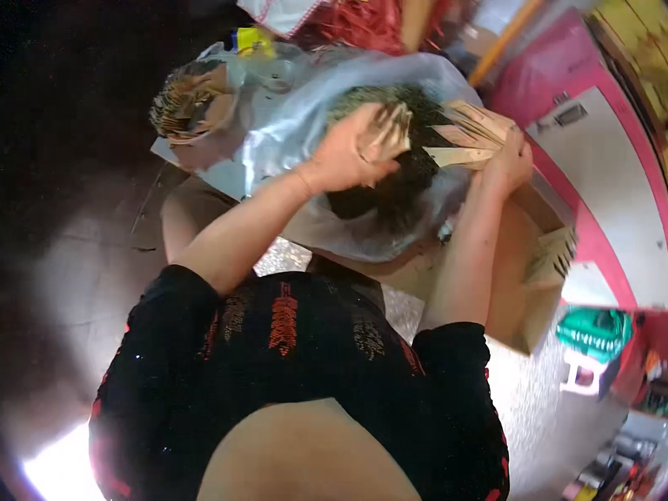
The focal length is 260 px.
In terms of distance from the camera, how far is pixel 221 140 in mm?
412

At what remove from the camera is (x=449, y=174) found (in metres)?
0.393

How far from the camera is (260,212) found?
10.73 inches

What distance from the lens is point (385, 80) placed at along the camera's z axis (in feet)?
1.224

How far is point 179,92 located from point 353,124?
1.061 feet

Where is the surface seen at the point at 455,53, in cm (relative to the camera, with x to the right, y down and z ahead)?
(37.7, -64.4, 57.7)

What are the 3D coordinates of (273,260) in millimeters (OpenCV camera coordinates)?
(-231, 38, 960)

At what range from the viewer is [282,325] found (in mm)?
226

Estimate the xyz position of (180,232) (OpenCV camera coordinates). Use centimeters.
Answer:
(-25.5, -2.8, 36.7)

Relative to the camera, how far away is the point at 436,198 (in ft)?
1.303

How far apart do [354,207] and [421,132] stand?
187mm

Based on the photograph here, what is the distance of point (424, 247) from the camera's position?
0.447 metres

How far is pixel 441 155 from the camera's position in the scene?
0.912 ft

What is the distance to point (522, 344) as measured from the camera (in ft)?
1.507
